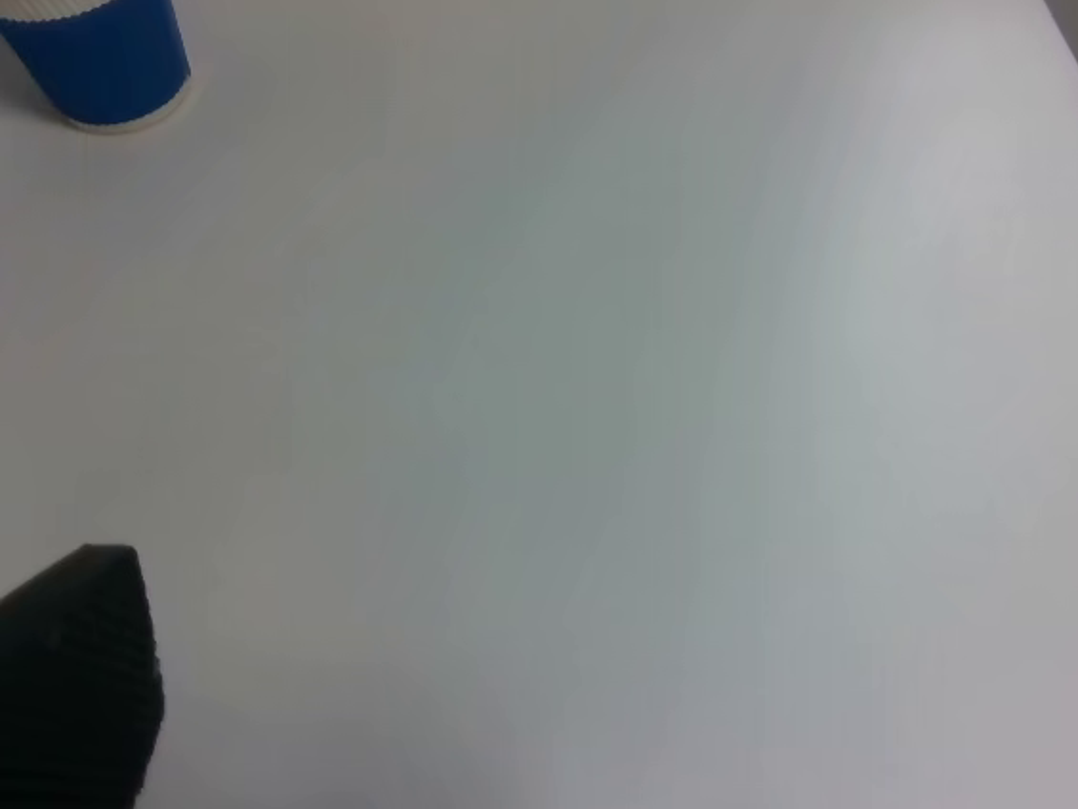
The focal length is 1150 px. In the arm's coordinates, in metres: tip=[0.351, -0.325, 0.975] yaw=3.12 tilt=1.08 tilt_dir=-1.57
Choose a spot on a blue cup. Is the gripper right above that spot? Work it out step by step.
Blue cup: at (84, 29)
Where the gripper would land: below the picture
Offset right in the picture ≈ -0.201 m
Offset up in the picture ≈ 0.315 m
Picture right, in the arm's axes = (cos(yaw), sin(yaw)) = (cos(3.12), sin(3.12)) = (-1.000, 0.022)
Picture up, in the arm's axes = (-sin(yaw), cos(yaw)) = (-0.022, -1.000)
Move = offset right · picture right + offset up · picture up = -0.201 · (-1.000, 0.022) + 0.315 · (-0.022, -1.000) = (0.194, -0.319) m
Target = tip + move = (0.351, -0.325) + (0.194, -0.319) = (0.545, -0.644) m
Length of the move = √(0.194² + (-0.319)²) = 0.373 m
Lined up (within 0.02 m)? 0.373 ≥ 0.02, so no
